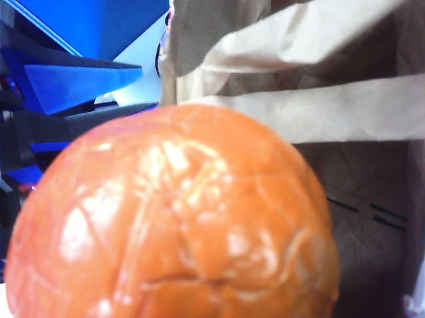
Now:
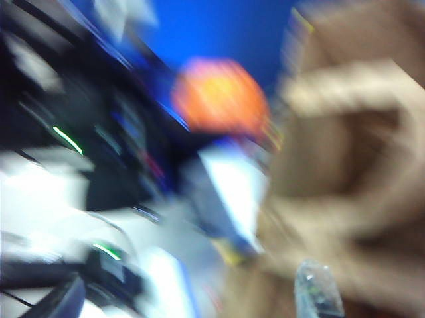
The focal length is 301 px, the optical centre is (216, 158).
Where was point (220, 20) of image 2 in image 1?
out of view
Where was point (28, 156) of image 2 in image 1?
moved
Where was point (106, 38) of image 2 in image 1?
moved
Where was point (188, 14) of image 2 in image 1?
out of view
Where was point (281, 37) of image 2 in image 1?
out of view
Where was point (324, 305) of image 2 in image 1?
on the gripper
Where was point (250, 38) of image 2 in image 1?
out of view
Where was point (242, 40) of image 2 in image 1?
out of view
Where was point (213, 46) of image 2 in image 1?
out of view
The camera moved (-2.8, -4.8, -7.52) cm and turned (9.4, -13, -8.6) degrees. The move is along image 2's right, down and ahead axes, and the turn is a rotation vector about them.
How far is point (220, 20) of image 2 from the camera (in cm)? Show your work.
Match in image 1: out of view, so can't triangulate
Depth ≈ 47.4 cm
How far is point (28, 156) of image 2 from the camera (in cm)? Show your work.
Match in image 1: it moved, so can't triangulate
Depth ≈ 23.2 cm
